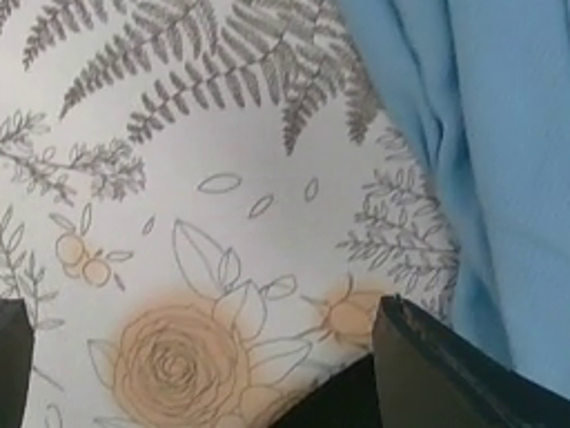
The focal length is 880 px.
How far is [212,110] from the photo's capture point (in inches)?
9.77

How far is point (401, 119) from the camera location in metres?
0.24

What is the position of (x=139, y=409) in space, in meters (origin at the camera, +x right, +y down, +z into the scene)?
(-0.044, 0.059, 0.262)

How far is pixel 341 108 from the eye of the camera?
24.5 centimetres

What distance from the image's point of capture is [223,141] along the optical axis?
24.9 centimetres

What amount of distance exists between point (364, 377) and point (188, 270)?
2.30 inches

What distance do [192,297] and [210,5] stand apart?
8.4cm

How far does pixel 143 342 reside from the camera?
25.9 centimetres

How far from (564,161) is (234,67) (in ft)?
0.30

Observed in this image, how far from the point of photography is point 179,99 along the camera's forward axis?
0.815 ft

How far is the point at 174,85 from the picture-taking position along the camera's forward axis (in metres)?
0.25

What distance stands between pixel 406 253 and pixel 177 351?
0.07m

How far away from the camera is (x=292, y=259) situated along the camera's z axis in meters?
0.25

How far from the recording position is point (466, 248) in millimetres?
231

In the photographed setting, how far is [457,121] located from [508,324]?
52 millimetres

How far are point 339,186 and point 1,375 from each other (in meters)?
0.14

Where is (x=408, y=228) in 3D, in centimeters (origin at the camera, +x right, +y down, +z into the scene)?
(3.4, 0.4, 24.8)

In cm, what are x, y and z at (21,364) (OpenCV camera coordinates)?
(-4.3, 2.5, 14.0)
